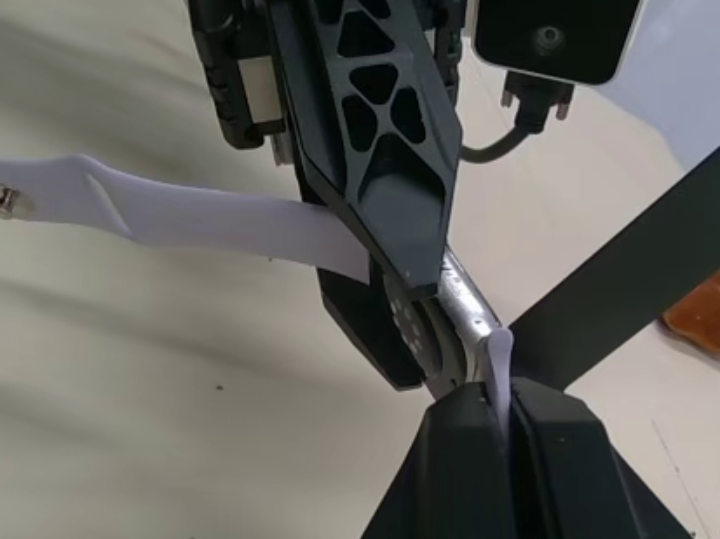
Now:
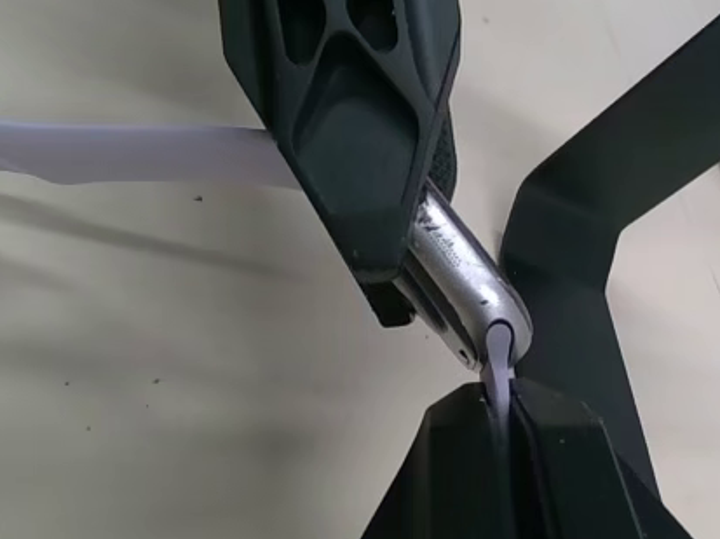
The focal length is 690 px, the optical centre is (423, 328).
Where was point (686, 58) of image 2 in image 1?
[599, 258]
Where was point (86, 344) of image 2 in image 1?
[139, 510]
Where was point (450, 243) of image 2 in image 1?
moved
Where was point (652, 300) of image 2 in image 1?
hidden
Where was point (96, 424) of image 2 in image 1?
out of view
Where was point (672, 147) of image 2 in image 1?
[598, 322]
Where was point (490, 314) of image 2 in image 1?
moved
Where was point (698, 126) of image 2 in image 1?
[616, 306]
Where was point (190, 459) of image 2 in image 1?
out of view
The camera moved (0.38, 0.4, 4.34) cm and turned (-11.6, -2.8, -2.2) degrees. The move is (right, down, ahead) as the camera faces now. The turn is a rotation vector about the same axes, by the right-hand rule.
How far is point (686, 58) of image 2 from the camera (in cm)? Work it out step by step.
Match in image 1: (599, 258)
Lens distortion: small
Corrected for the turn = (599, 258) rotated by (11.6, 2.8, 2.2) degrees = (649, 118)
Disparity in y = 118 − 58 = 60 px
Pixels from centre = 118 − 328 = -210 px
Depth = (focal length × move down − pixels from centre × move ahead) / disparity = (690 × 0.4 − (-210) × 4.34) / 60 = (276 − (-911.4)) / 60 = 1187.4 / 60 = 19.8 cm
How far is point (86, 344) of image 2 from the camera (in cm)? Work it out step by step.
Match in image 1: (139, 510)
Lens distortion: small
Corrected for the turn = (139, 510) rotated by (11.6, 2.8, 2.2) degrees = (182, 355)
Disparity in x = 182 − 86 = 96 px
Pixels from centre = 182 − 423 = -241 px
Depth = (focal length × move right − pixels from centre × move ahead) / disparity = (690 × 0.38 − (-241) × 4.34) / 96 = (262.2 − (-1045.94)) / 96 = 1308.14 / 96 = 13.6 cm
